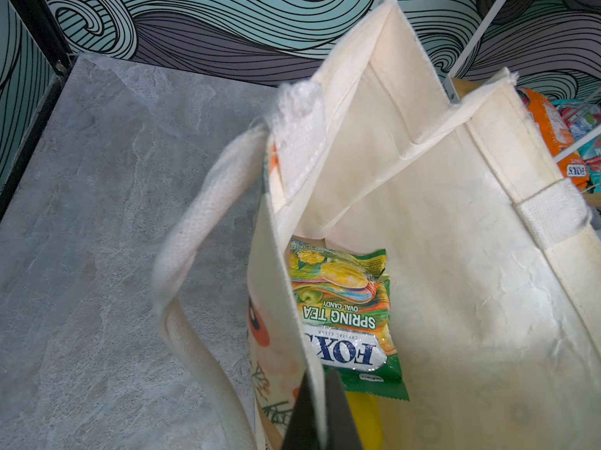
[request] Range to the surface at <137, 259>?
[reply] 34.6 cm
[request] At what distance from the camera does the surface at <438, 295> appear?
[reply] 26.4 cm
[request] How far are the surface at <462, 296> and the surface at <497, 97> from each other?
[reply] 16.7 cm
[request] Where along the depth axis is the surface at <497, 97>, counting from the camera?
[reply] 15.8 cm
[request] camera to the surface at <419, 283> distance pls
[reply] 28.2 cm
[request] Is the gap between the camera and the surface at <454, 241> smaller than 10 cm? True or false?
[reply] false
